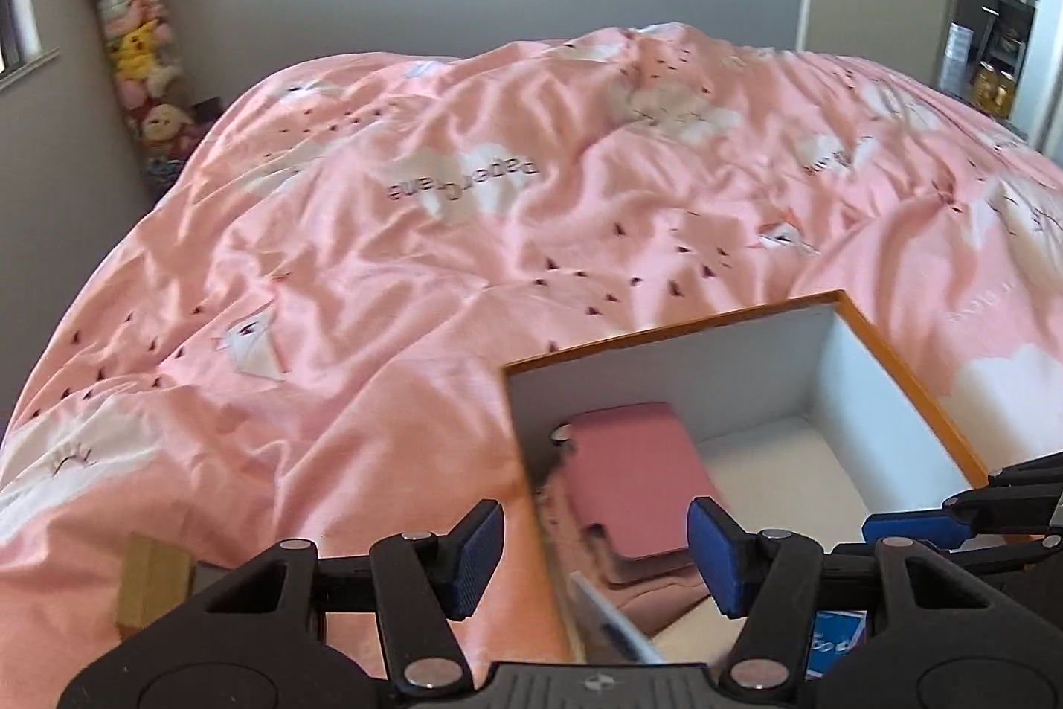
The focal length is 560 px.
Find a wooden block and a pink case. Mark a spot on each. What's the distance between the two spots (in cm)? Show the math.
Wooden block: at (158, 572), depth: about 22.1 cm
Pink case: at (634, 472), depth: about 30.2 cm
Offset across the image: about 26.7 cm
Depth offset = 30.2 - 22.1 = 8.1 cm
Distance = sqrt(offset across the image^2 + depth offset^2) = sqrt(26.7^2 + 8.1^2) = 27.9 cm
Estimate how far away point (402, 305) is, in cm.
44.1
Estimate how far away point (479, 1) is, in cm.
154.2
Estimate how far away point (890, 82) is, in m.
0.932
